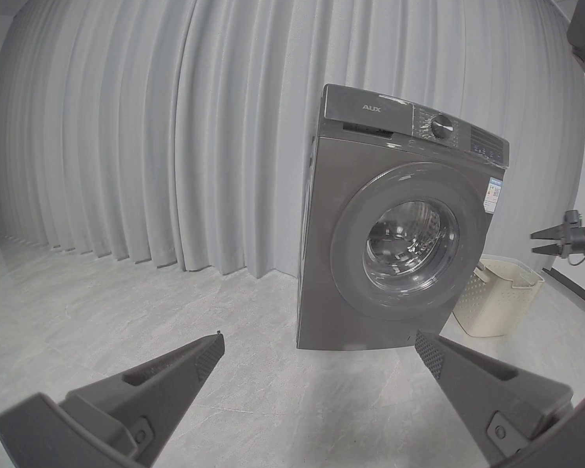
[request] Where along the depth axis is point (x=481, y=136), counting from the camera?
[A] 381 mm
[B] 184 mm
[reply] A
[request] Where along the depth axis is point (x=349, y=368), counting from the camera?
[A] 961 mm
[B] 633 mm
[reply] B
[request] Quick one: depth of point (x=199, y=321)?
[A] 804 mm
[B] 1659 mm
[reply] A
[request] Compare the depth of point (x=188, y=303) and point (x=341, y=175). Which is farther?
[A] point (x=341, y=175)
[B] point (x=188, y=303)
[reply] B
[request] What's the camera depth reading for point (x=181, y=149)?
[A] 283 mm
[B] 864 mm
[C] 595 mm
[D] 410 mm
[reply] B
